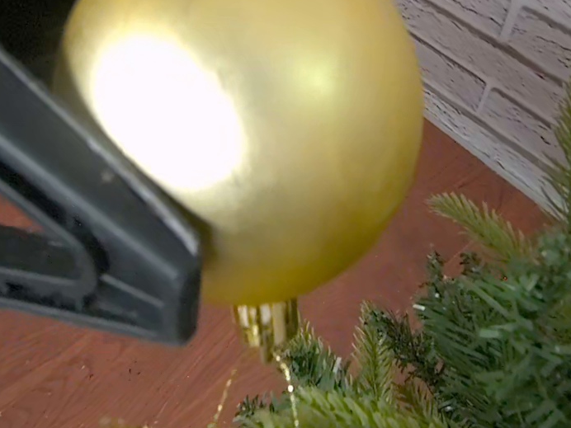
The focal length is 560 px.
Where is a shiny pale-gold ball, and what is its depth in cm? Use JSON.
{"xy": [237, 59], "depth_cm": 7.1}
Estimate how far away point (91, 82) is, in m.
0.075
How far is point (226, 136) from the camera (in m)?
0.072
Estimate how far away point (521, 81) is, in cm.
53.3
